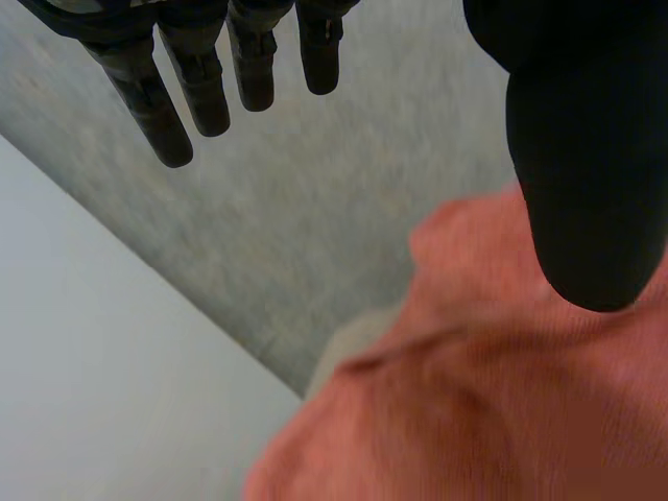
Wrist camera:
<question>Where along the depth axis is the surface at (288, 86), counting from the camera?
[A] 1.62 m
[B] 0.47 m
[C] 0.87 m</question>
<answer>B</answer>
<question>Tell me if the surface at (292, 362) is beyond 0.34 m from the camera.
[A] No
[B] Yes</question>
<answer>B</answer>
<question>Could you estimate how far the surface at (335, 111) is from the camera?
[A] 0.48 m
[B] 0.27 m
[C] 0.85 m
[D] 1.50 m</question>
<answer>A</answer>
